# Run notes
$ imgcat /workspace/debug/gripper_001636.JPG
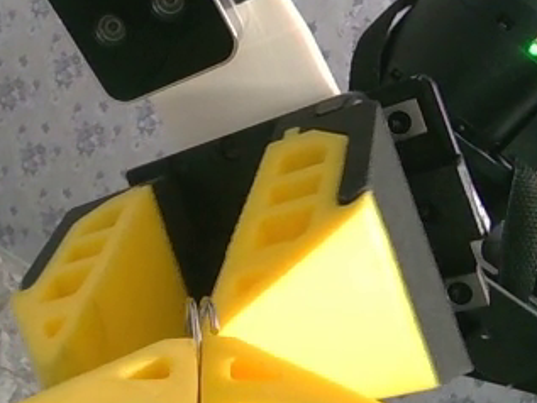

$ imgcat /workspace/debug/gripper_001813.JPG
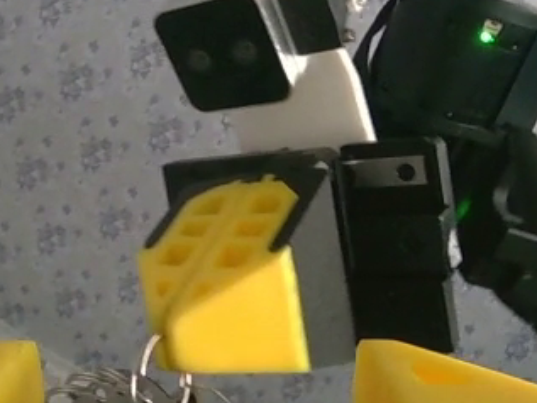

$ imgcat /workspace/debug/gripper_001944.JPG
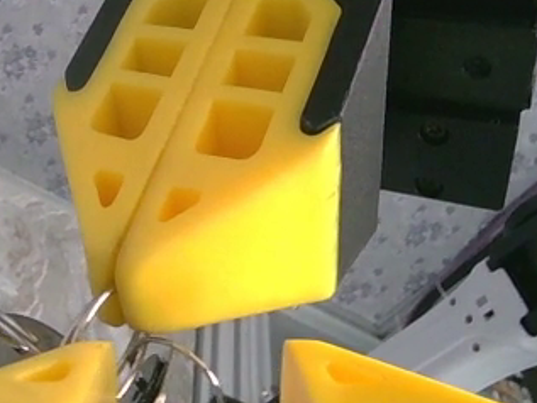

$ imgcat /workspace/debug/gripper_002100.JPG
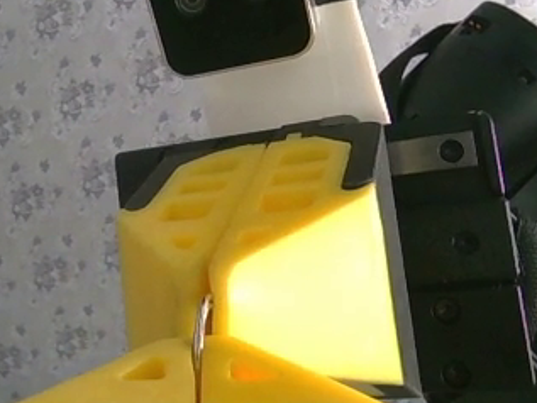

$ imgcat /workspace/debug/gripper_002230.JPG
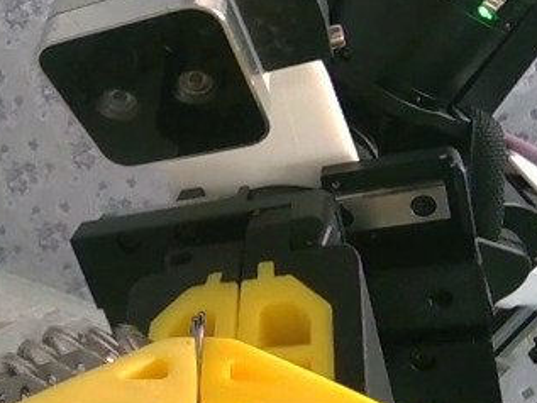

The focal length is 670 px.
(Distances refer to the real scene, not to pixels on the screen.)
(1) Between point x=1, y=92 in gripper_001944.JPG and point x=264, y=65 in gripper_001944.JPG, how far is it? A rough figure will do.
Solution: Estimated: 67 centimetres.
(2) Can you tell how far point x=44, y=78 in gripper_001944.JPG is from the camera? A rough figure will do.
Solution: Somewhere near 70 centimetres.
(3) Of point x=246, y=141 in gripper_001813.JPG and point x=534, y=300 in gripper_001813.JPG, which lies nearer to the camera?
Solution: The nearer one is point x=246, y=141 in gripper_001813.JPG.
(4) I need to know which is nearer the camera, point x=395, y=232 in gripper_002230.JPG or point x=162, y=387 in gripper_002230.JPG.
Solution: Going with point x=162, y=387 in gripper_002230.JPG.
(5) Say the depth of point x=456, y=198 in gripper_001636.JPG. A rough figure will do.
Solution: Point x=456, y=198 in gripper_001636.JPG sits about 17 centimetres away.
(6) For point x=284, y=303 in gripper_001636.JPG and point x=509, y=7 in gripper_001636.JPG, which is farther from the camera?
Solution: The farther one is point x=509, y=7 in gripper_001636.JPG.
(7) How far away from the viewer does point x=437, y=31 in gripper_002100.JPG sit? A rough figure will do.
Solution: Around 26 centimetres.
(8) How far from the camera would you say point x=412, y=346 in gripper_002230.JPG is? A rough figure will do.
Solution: Around 18 centimetres.
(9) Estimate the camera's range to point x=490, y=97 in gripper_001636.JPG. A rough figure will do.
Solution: Roughly 23 centimetres.
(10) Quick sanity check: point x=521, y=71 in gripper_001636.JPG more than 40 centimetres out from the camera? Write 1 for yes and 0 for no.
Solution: 0
